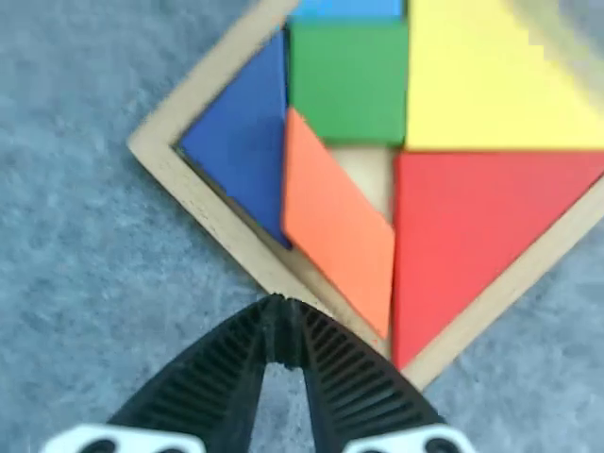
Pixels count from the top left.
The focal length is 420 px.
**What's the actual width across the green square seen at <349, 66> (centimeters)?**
That'd be about 3.5 cm.

